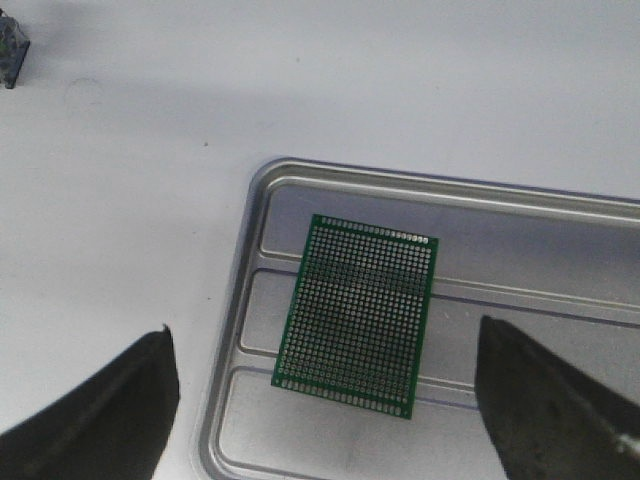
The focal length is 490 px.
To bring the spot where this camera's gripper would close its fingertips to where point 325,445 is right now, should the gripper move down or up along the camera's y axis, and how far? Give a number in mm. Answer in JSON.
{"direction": "down", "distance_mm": 57}

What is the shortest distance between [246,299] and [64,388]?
0.287 ft

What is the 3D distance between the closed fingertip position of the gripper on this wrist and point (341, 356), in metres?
0.10

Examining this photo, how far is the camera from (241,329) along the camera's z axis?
22.1cm

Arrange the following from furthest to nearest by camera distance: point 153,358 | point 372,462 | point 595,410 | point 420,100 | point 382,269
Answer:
point 420,100 → point 382,269 → point 372,462 → point 153,358 → point 595,410

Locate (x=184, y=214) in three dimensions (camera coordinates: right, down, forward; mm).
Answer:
(-66, -7, 244)

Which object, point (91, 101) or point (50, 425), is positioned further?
point (91, 101)

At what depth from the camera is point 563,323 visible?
21.6 centimetres

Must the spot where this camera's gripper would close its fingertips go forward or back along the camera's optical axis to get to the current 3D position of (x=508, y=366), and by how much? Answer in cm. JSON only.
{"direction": "back", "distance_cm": 1.8}

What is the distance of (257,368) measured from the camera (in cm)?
21.5

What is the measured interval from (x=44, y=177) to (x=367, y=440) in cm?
20.2

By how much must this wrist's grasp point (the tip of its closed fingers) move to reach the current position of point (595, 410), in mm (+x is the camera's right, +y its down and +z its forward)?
(40, -4, -41)

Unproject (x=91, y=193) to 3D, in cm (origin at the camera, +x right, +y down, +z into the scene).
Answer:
(-11.4, -1.8, 25.0)

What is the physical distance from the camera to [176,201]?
9.70 inches

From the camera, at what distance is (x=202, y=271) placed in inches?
9.20

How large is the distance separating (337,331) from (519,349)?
0.13 metres

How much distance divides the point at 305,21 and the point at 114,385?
24.4 centimetres

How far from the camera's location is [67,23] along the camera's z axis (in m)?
0.29

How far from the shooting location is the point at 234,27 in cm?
28.1

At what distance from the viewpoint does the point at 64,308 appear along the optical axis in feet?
0.76

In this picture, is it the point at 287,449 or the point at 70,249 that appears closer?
the point at 287,449

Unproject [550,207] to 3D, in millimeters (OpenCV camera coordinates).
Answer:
(110, -10, 233)

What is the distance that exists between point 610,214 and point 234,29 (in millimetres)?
218

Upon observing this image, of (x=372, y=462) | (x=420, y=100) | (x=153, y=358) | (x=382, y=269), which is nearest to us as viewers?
(x=153, y=358)

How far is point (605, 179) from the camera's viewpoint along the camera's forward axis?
0.24 meters

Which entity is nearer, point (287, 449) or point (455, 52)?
point (287, 449)
